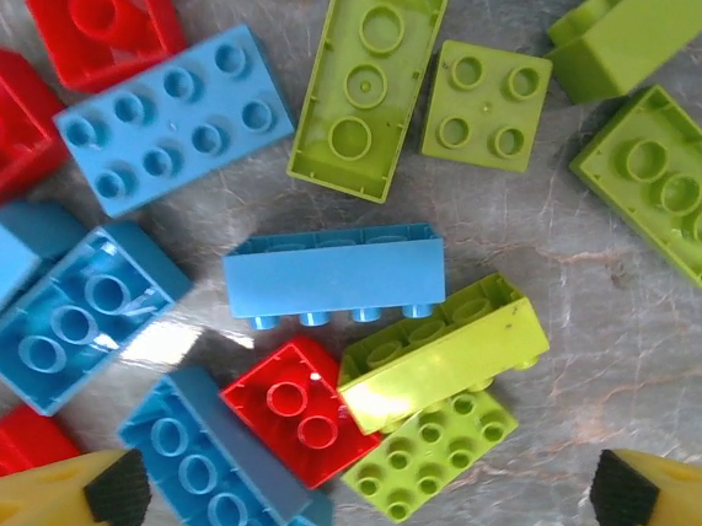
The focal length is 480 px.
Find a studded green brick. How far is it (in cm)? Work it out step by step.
Location: (430, 455)
Edge pixels: (369, 501), (493, 398)
Size in the image = sqrt((493 - 369)**2 + (501 - 398)**2) = 161 px
Physical size ~ 6.2 cm
Depth = focal length * physical size / size in the image = 480 * 6.2 / 161 = 18.5 cm
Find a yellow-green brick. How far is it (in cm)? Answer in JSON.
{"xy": [443, 350], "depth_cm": 14.5}
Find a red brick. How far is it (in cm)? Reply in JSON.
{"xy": [295, 412], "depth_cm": 16.2}
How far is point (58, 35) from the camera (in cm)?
13.1
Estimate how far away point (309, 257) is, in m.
0.137
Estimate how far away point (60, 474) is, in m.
0.078
